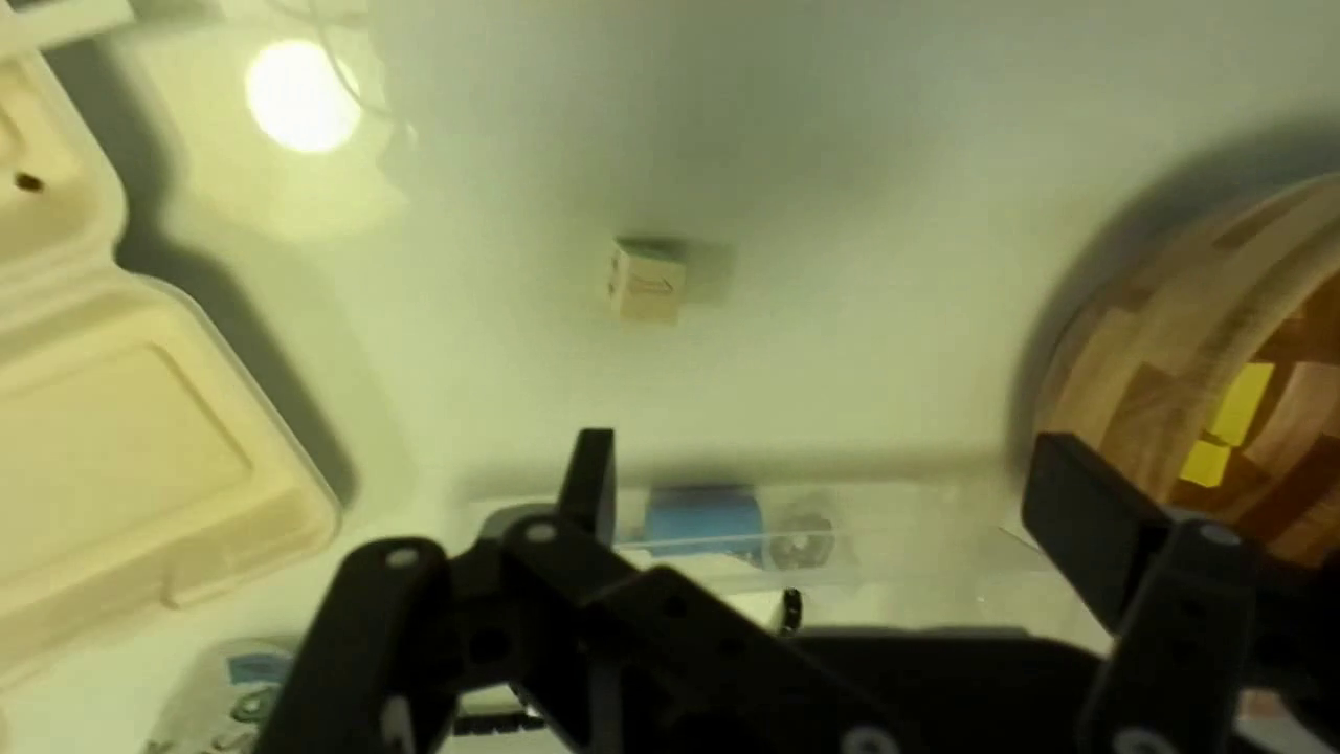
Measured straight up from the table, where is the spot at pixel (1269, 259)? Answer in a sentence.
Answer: Measured up from the table, the spot at pixel (1269, 259) is at 117mm.
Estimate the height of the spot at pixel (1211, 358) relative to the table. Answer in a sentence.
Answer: The spot at pixel (1211, 358) is 133mm above the table.
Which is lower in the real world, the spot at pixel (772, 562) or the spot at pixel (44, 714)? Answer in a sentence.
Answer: Of the spot at pixel (772, 562) and the spot at pixel (44, 714), the spot at pixel (44, 714) is lower.
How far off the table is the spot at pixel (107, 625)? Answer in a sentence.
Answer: Relative to the table, the height of the spot at pixel (107, 625) is 30mm.
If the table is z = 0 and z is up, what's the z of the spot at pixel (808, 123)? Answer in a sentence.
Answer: Measured up from the table, the spot at pixel (808, 123) is at 0mm.
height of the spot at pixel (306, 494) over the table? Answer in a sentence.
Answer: Measured up from the table, the spot at pixel (306, 494) is at 26mm.
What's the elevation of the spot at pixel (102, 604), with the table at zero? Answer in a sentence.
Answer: Measured up from the table, the spot at pixel (102, 604) is at 19mm.
